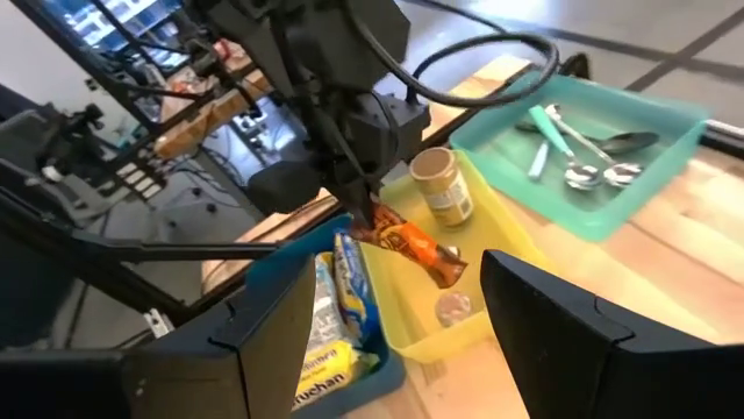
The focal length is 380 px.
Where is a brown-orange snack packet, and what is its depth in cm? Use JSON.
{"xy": [396, 234], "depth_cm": 36.9}
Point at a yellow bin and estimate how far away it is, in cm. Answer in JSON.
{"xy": [407, 291], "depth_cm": 50.9}
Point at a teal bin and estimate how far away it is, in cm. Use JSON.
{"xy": [606, 112], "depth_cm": 52.8}
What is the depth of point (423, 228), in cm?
57.1
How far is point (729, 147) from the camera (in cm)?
42.9
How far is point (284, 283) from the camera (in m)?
0.08
